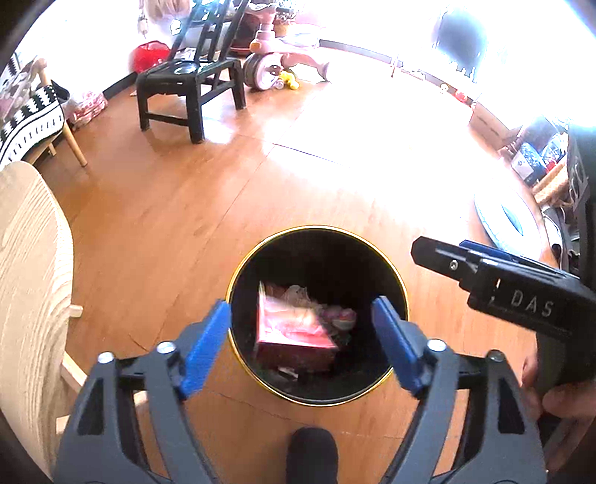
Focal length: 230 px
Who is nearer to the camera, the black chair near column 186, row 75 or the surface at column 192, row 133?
The black chair near column 186, row 75.
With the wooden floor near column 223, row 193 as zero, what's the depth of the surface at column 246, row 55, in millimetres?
Approx. 793 mm.
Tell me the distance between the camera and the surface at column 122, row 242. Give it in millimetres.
Approx. 542 mm.
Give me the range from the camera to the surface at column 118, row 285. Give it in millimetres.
Approx. 478 mm.
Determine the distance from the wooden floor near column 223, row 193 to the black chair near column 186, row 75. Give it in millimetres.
Approx. 491 mm.
